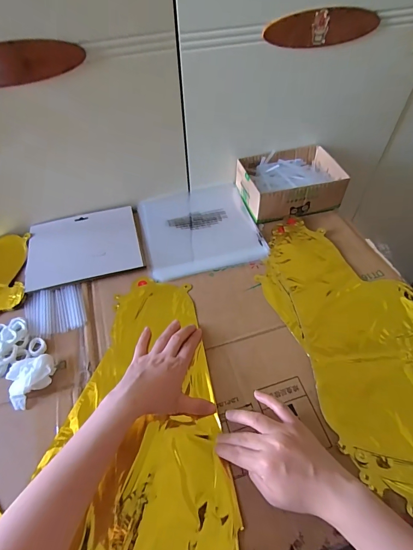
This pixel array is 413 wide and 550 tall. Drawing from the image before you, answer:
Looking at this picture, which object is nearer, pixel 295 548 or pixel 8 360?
pixel 295 548

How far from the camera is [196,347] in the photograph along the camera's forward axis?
461 millimetres

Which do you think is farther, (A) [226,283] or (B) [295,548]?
(A) [226,283]

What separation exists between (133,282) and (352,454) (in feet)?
1.279

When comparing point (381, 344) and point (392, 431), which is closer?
point (392, 431)

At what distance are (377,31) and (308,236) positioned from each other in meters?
0.377

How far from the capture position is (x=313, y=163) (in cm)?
66.9

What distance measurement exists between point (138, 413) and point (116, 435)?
0.105 ft

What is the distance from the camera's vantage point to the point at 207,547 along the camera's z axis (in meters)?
0.331

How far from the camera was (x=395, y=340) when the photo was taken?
458 mm

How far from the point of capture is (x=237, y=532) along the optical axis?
0.336m

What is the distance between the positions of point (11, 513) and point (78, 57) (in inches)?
21.30

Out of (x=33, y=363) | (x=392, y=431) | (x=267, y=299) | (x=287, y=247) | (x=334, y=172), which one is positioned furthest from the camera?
(x=334, y=172)

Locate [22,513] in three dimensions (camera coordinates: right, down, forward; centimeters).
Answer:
(-16.1, 20.8, 27.8)

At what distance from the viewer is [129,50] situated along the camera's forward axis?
532 millimetres

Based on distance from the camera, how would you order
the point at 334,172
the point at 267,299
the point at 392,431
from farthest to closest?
the point at 334,172
the point at 267,299
the point at 392,431

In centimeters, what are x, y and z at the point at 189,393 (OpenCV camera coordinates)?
(-2.2, 16.0, 42.7)

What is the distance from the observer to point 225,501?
0.353 m

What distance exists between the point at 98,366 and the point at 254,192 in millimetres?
398

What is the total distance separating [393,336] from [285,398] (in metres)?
0.187

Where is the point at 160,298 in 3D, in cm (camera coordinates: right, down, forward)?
(-7.5, 3.8, 51.6)

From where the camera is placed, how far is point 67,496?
0.962ft

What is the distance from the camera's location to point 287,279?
534 mm
